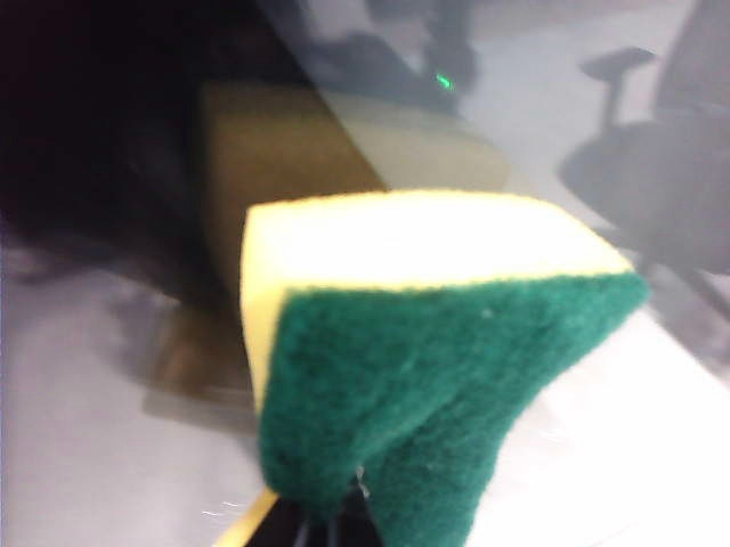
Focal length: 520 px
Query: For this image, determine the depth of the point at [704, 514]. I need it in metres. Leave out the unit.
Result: 0.469
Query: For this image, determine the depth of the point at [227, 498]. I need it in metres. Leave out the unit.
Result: 0.477
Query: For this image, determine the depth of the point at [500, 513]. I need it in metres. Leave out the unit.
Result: 0.470
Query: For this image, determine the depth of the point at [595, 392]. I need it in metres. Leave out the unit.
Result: 0.559
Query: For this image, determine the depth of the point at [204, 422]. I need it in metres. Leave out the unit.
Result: 0.530
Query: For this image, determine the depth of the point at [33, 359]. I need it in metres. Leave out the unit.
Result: 0.584
